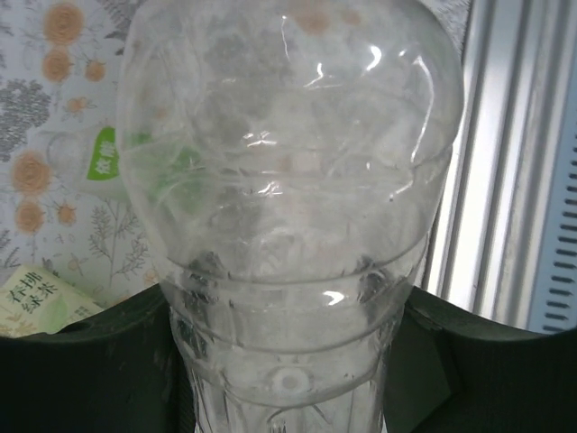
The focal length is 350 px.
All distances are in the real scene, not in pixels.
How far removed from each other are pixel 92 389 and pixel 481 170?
32.9 cm

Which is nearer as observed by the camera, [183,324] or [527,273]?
[183,324]

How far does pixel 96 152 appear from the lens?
274 millimetres

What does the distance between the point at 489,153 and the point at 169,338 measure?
31.1cm

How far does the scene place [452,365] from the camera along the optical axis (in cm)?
6.2

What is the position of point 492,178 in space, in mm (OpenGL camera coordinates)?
(181, 34, -306)

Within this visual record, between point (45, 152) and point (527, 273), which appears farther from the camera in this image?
point (45, 152)

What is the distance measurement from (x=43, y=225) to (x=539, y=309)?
1.505 feet

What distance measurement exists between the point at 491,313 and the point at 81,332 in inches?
12.94

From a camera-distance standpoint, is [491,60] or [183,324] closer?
[183,324]

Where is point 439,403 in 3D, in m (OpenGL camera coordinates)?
(0.030, -0.037, -0.069)

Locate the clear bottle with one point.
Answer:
(288, 180)

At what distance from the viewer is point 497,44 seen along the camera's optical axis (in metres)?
0.31

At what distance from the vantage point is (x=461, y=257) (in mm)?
308

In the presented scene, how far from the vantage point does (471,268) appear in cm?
30.7

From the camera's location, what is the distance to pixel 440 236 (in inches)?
12.17

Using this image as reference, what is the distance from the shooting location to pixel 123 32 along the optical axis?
333mm

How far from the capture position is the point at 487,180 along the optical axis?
30.6cm
